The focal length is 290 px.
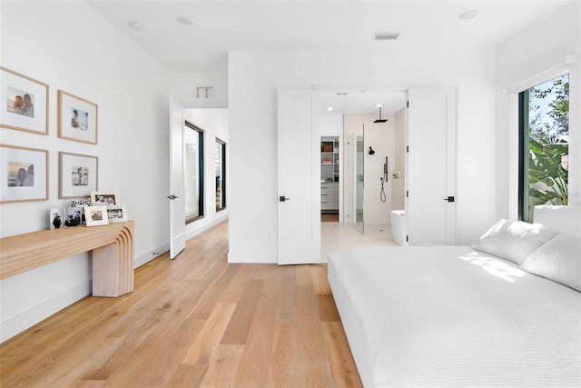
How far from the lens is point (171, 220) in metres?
3.94

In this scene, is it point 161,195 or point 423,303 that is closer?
point 423,303

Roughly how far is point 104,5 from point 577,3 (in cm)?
458

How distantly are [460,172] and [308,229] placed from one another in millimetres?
2164

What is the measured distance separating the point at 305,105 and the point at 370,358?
3128mm

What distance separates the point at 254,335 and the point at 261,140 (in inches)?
99.6

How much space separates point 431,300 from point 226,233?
196 inches

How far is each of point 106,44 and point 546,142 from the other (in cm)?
495

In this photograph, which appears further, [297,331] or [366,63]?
[366,63]

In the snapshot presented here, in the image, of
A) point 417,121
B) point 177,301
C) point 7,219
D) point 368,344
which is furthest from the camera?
point 417,121

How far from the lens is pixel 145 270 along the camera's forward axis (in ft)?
11.6

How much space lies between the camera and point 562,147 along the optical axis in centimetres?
295

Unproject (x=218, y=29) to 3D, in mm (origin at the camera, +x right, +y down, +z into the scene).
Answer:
(-828, -1886, 3285)

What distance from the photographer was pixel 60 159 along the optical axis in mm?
2506

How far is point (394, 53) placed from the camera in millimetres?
3791

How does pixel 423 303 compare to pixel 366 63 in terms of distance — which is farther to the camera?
pixel 366 63

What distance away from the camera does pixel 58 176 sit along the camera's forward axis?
2504 mm

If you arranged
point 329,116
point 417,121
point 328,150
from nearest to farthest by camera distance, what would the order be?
point 417,121 → point 329,116 → point 328,150

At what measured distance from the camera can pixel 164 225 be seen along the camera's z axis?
443 cm

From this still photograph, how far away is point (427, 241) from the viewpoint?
3.79 m

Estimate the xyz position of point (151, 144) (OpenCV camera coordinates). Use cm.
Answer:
(-196, -69, 404)

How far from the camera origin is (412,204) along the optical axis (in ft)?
12.4

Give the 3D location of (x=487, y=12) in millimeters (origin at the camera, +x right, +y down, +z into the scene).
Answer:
(2066, -1899, 2994)
